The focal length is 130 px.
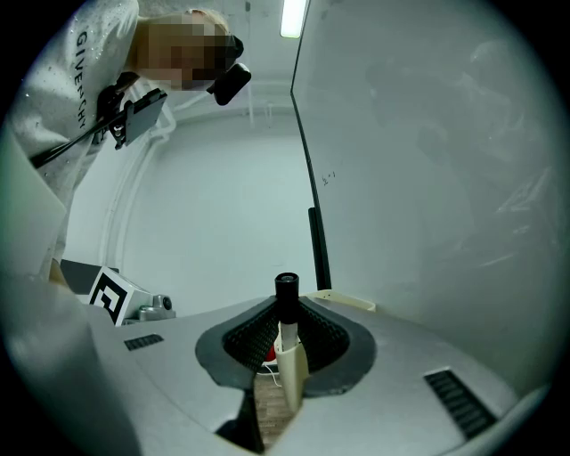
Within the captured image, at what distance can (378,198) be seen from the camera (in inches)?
4.66

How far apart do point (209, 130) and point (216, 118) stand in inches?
12.69

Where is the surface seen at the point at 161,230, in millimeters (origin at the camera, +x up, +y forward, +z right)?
(-36, 1356, -1581)

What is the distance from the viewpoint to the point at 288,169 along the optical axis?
5.807ft

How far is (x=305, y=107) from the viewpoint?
0.979 feet

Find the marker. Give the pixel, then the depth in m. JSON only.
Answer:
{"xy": [286, 306], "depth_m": 0.099}

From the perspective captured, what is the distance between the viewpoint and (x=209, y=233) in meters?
1.41

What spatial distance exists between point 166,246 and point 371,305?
1.95m

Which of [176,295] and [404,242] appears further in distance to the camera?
[176,295]

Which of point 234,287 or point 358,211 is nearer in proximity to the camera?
point 358,211

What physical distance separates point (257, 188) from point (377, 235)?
65.29 inches

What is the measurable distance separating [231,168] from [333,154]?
1869 millimetres

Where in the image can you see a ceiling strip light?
(291, 18)

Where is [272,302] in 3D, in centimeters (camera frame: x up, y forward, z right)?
(-5.9, 9.8, -1.1)

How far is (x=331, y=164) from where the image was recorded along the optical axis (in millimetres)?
207

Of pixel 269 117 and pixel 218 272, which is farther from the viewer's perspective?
pixel 269 117

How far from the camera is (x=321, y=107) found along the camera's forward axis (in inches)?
8.48

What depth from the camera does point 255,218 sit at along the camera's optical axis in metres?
1.51

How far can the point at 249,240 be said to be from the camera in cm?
142.3
